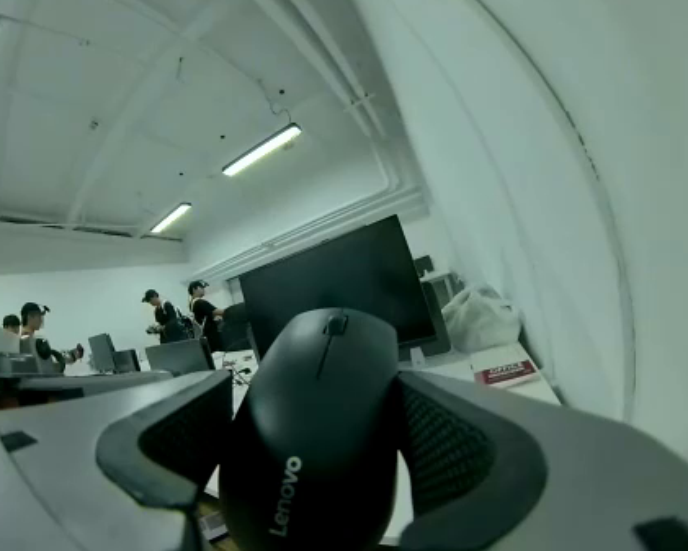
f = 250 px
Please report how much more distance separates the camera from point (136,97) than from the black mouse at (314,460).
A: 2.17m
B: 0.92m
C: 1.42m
C: 1.42m
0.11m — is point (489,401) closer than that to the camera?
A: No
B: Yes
B: Yes
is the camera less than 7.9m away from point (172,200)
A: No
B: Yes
B: Yes
